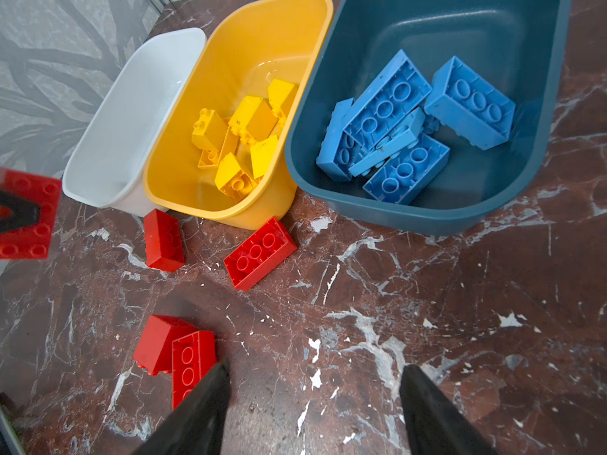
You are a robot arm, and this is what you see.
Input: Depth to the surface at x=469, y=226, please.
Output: 179 mm
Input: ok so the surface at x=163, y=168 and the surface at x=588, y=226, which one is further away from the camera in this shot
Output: the surface at x=163, y=168
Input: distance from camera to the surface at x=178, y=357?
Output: 236 mm
